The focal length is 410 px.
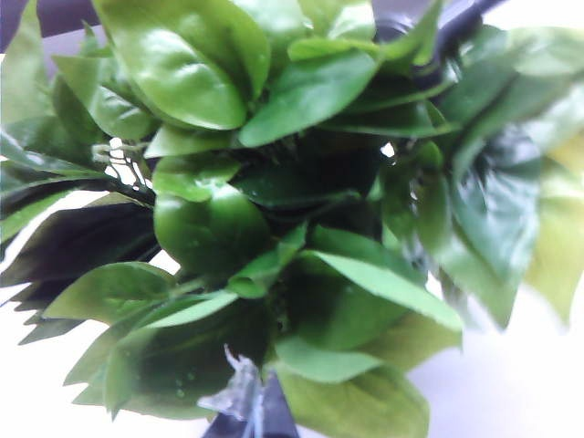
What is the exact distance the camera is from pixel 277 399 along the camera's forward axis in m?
0.085

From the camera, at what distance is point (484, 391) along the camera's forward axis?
0.334m

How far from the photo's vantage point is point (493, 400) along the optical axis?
1.086ft

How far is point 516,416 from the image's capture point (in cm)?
32.4

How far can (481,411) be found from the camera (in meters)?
0.327

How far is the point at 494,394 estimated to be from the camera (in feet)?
1.091

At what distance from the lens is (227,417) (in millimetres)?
80

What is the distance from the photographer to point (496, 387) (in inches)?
13.18
